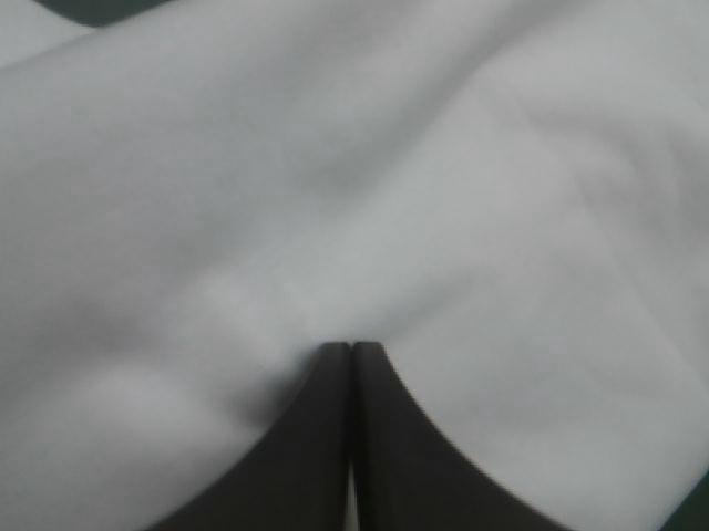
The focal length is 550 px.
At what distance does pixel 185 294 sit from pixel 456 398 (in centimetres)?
7.0

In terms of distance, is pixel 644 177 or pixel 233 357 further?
pixel 644 177

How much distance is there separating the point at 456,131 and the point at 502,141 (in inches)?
0.58

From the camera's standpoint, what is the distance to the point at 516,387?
14.3 cm

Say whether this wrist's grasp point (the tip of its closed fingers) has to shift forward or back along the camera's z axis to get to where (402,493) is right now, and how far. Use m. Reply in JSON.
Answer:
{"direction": "back", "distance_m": 0.055}

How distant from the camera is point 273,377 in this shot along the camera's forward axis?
0.117 meters

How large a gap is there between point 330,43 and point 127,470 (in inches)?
4.03

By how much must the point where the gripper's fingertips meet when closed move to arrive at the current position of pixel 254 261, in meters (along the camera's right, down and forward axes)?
(-0.023, -0.026, 0.002)

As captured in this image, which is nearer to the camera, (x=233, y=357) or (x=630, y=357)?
(x=233, y=357)

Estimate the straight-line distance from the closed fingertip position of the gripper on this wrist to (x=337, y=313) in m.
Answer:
0.016

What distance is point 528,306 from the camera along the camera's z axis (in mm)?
148

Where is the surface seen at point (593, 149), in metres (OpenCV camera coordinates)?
(0.072, -0.026, 0.164)

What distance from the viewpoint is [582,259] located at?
0.515ft

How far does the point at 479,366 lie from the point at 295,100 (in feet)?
0.263

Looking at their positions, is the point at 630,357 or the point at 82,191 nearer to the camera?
the point at 82,191

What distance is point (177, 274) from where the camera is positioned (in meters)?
0.115

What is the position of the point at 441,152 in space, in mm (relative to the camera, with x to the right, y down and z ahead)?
(24, -23, 144)

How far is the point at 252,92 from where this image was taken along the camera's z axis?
0.125m

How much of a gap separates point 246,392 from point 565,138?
0.373 ft

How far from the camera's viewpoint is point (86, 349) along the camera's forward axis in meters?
0.107

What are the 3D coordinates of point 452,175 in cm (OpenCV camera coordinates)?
(2.7, -1.7, 14.5)

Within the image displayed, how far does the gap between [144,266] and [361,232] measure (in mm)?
50

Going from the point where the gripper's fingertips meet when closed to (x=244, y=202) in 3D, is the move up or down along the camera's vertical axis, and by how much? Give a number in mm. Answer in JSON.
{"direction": "up", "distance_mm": 40}

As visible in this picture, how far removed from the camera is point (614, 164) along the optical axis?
0.544 ft

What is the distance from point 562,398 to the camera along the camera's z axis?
0.148 meters
